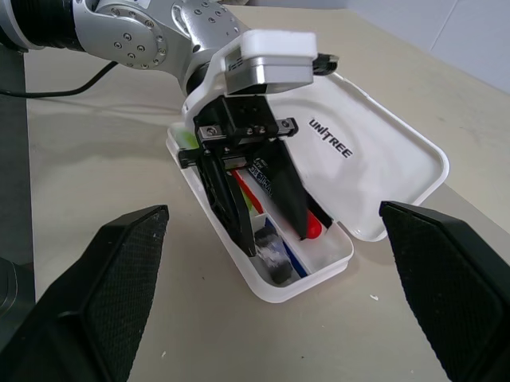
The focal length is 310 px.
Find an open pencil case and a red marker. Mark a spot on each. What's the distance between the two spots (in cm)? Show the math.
Open pencil case: at (319, 267), depth ≈ 22.8 cm
Red marker: at (311, 228), depth ≈ 24.0 cm
Gap in the image plane ≈ 2.7 cm
Depth gap = 24.0 - 22.8 = 1.2 cm
Distance = √(gap in the image plane² + depth gap²) = √(2.7² + 1.2²) = 3.0 cm
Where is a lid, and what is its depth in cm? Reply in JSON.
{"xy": [374, 164], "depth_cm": 25.2}
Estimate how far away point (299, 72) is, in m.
0.150
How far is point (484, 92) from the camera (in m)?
0.575
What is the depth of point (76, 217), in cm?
23.9
